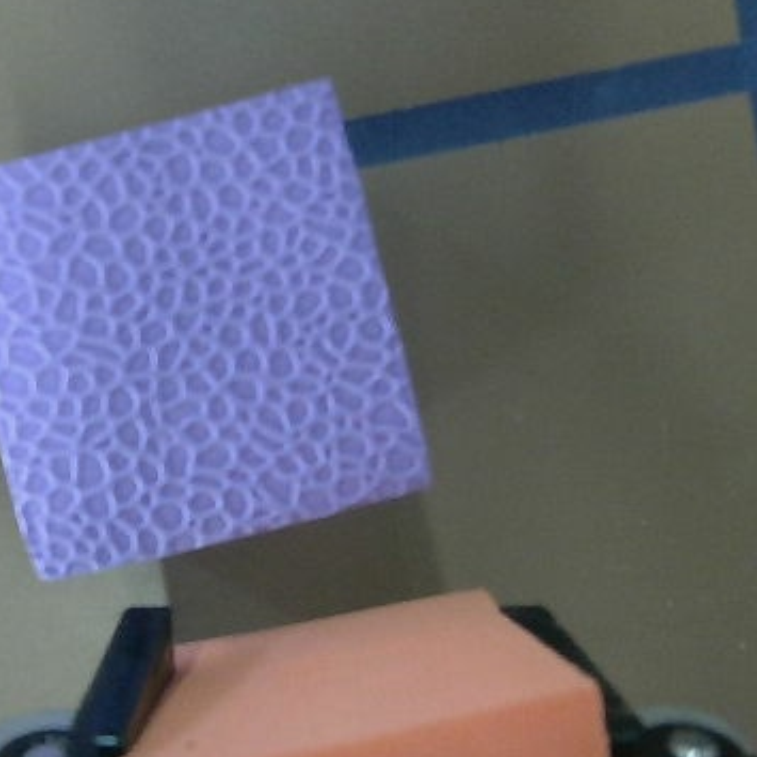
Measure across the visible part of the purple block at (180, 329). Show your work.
Actual size ~ 5.8 cm
Edges: (129, 132), (234, 536)
Size in the image = sqrt((234 - 129)**2 + (536 - 132)**2) = 417 px
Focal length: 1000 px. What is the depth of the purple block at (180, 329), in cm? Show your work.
Distance from the camera = focal length * actual size / size in the image = 1000 * 5.8 / 417 = 13.9 cm
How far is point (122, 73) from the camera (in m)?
0.20
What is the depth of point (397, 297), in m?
0.20
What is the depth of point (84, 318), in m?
0.14
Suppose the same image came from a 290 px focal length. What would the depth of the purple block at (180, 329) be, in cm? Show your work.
Distance from the camera = focal length * actual size / size in the image = 290 * 5.8 / 417 = 4.0 cm
